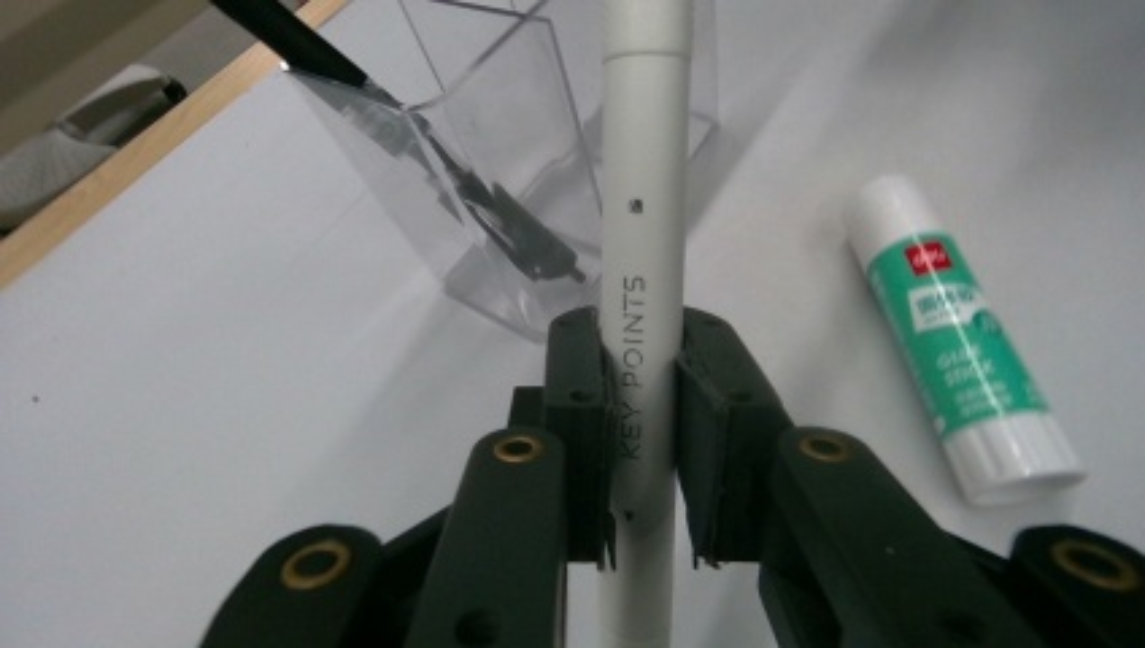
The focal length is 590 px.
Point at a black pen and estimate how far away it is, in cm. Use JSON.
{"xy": [320, 47], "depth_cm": 15.0}
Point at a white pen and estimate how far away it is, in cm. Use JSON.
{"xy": [644, 255], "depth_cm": 8.3}
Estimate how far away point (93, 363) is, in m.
0.259
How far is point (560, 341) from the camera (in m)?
0.091
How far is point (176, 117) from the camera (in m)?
0.407
